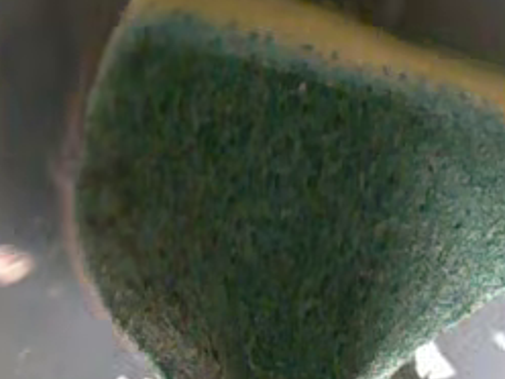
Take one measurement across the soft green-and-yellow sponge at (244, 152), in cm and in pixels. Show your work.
Real size ≈ 5.7 cm
Edge pixels: (121, 23), (424, 341)
Size in pixels = sqrt((424 - 121)^2 + (341 - 23)^2) = 439 px
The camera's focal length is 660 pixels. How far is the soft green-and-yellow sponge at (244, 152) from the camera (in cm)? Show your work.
Depth = focal length * real size / size in pixels = 660 * 5.7 / 439 = 8.6 cm
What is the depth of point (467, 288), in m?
0.091
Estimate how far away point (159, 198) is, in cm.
8.4
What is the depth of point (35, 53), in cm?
8.1
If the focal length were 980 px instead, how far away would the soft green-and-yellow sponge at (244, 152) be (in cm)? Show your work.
Depth = focal length * real size / size in pixels = 980 * 5.7 / 439 = 12.7 cm
